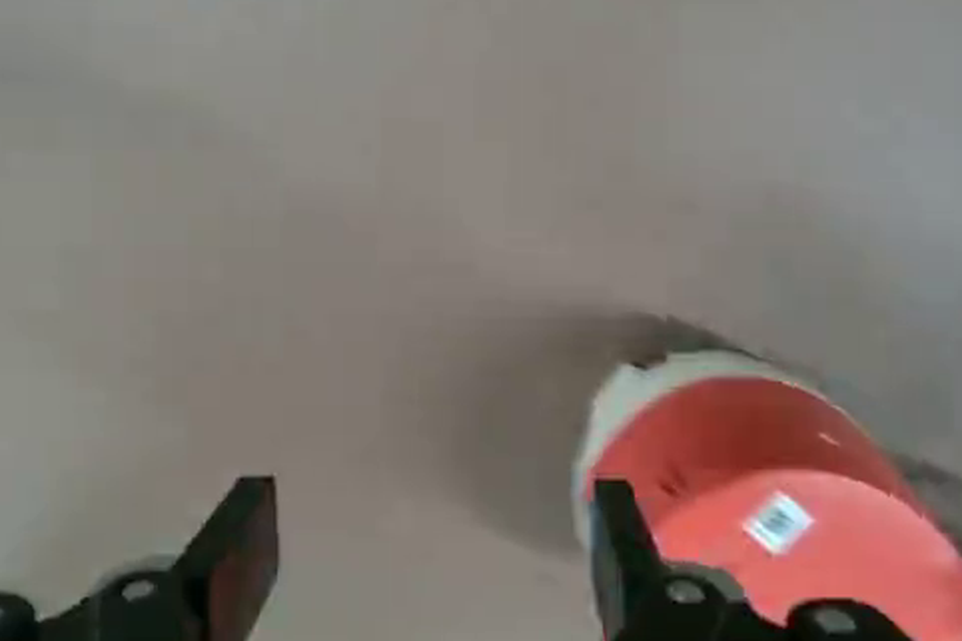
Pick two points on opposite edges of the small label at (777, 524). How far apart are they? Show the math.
Actual size ~ 2.6 cm
Endpoints: (758, 543), (797, 505)
Size in the image = sqrt((797 - 758)**2 + (543 - 505)**2) = 54 px
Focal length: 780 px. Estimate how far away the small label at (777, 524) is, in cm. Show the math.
Depth = focal length * actual size / size in the image = 780 * 2.6 / 54 = 37.6 cm
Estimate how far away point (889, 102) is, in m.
0.491
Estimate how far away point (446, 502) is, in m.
0.578
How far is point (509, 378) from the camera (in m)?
0.549
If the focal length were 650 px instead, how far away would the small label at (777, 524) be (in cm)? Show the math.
Depth = focal length * actual size / size in the image = 650 * 2.6 / 54 = 31.3 cm
